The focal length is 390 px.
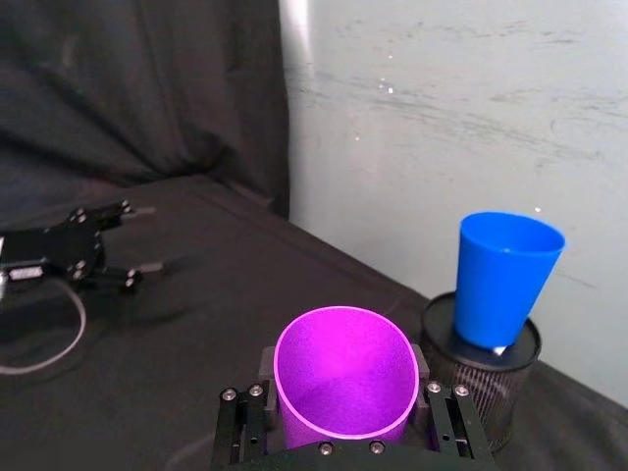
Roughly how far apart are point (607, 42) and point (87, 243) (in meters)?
0.628

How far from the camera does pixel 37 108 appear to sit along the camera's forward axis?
632mm

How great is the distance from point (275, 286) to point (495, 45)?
47.6 cm

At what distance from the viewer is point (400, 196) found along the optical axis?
80.4cm

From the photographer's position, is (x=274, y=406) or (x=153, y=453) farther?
(x=153, y=453)

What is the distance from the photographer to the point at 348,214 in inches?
37.43

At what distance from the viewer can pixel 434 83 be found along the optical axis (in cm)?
66.6

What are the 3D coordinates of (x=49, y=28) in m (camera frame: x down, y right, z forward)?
(-0.324, -0.413, 0.599)

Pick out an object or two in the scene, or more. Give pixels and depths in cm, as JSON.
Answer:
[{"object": "blue cup", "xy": [502, 276], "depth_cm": 23.0}, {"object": "purple cup", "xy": [343, 377], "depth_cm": 17.1}]

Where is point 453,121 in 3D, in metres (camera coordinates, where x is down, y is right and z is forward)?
(-0.197, 0.240, 0.659)

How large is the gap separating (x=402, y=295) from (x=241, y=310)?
195mm

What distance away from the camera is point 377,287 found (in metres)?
0.490

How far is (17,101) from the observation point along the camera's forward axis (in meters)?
0.615

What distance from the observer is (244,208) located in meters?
0.697

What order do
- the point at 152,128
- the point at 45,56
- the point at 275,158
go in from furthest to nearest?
the point at 275,158
the point at 152,128
the point at 45,56

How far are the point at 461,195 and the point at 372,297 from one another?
327mm

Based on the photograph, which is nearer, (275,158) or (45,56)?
(45,56)

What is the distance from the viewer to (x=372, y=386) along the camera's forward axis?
16.6 cm
